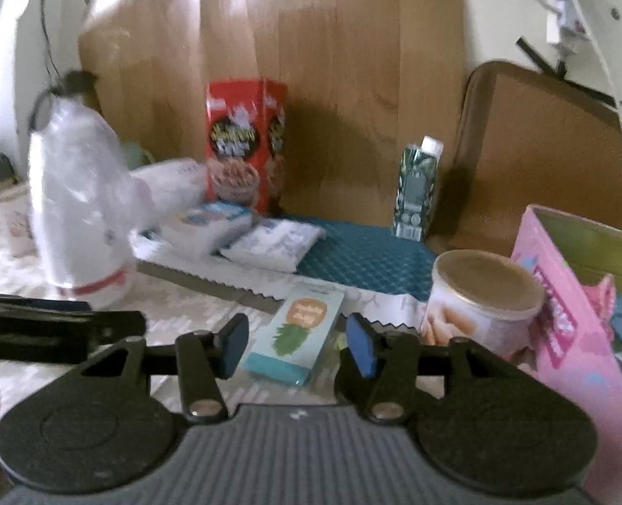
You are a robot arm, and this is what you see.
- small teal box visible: Yes.
